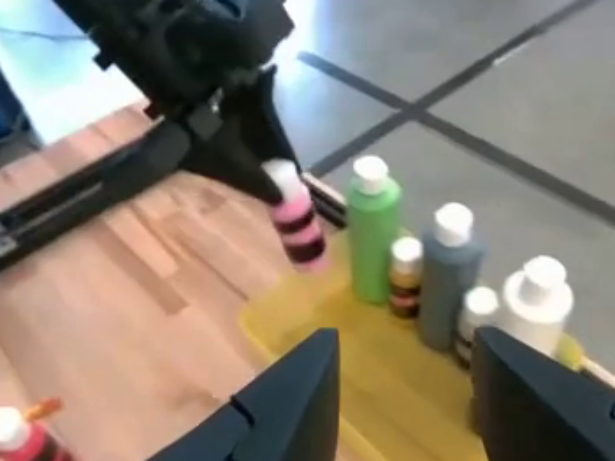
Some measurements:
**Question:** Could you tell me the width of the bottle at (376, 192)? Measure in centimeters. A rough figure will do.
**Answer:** Approximately 5 cm.

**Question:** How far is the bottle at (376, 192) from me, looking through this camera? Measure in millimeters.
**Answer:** I'd say 491 mm.

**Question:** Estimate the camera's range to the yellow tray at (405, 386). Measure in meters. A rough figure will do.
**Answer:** The yellow tray at (405, 386) sits about 0.53 m away.

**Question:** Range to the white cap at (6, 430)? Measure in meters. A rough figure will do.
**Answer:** Close to 0.42 m.

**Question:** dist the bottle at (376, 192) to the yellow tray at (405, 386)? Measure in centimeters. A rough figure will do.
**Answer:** I get 18 cm.

